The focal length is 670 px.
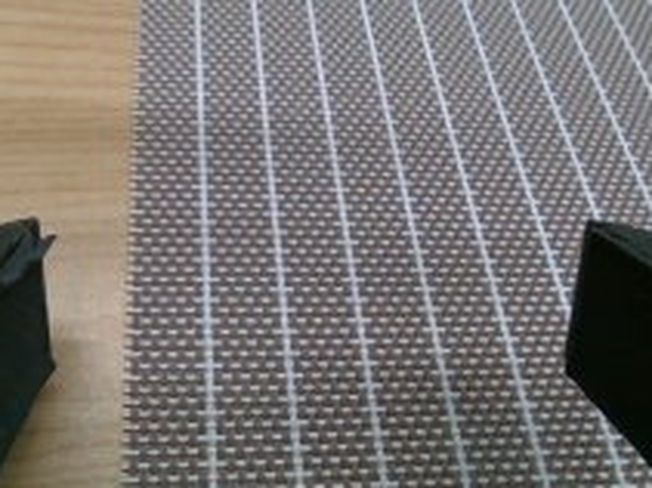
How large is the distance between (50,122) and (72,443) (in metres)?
0.061

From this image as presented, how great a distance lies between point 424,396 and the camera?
0.112m

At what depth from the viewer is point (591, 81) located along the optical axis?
159 millimetres

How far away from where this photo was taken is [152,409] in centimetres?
10.1

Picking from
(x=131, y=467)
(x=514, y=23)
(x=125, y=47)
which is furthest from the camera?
(x=514, y=23)

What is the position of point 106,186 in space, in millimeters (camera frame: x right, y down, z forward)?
(-40, -10, 118)

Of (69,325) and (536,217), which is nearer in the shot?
(69,325)

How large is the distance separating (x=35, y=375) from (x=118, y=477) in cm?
1.9

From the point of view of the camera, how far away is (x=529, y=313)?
0.125 metres

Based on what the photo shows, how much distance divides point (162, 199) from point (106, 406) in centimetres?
3.9

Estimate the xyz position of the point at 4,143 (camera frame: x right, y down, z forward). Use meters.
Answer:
(-0.060, -0.019, 0.118)

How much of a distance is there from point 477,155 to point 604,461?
61 millimetres

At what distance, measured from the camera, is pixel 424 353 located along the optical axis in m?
0.116

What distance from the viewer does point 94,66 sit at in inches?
5.17

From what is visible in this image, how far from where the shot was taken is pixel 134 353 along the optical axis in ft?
0.344

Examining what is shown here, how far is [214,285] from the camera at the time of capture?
0.114 metres

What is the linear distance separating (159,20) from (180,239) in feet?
0.181

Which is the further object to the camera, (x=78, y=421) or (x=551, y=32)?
(x=551, y=32)

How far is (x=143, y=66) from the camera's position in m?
0.134

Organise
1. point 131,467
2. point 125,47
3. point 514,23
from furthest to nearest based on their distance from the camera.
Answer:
point 514,23
point 125,47
point 131,467

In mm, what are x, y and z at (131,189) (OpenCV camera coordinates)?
(-36, -10, 119)

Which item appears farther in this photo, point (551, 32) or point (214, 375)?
point (551, 32)

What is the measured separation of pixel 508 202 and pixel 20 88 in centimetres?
9.9
